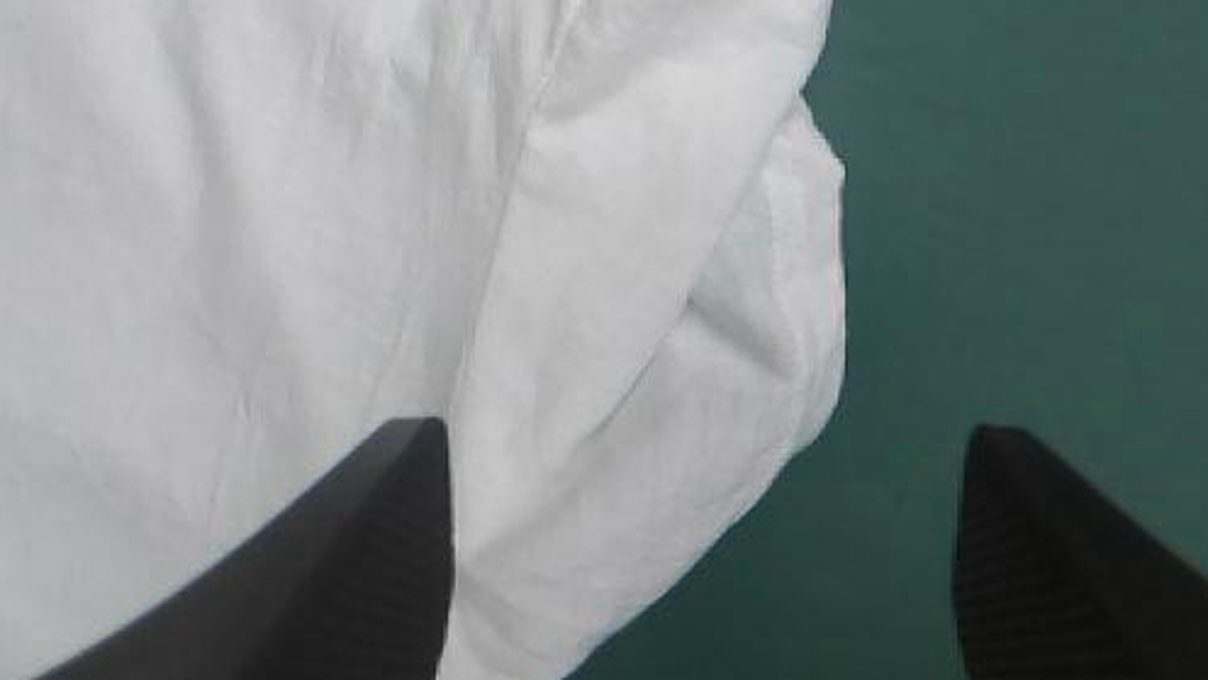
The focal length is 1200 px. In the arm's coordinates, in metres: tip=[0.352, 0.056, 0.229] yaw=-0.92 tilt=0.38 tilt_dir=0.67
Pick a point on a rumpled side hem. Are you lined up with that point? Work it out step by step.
Rumpled side hem: at (695, 203)
Where the gripper would land: (698, 358)
Gap right in the picture ≈ -0.001 m
Gap up in the picture ≈ 0.031 m
Picture right, in the arm's axes = (cos(yaw), sin(yaw)) = (cos(-0.92), sin(-0.92)) = (0.606, -0.796)
Picture up, in the arm's axes = (-sin(yaw), cos(yaw)) = (0.796, 0.606)
Move = gap right · picture right + gap up · picture up = -0.001 · (0.606, -0.796) + 0.031 · (0.796, 0.606) = (0.024, 0.020) m
Target = tip + move = (0.352, 0.056) + (0.024, 0.020) = (0.376, 0.076) m
Length of the move = √(0.024² + 0.020²) = 0.031 m
Lined up (within 0.02 m)? 0.031 ≥ 0.02, so no
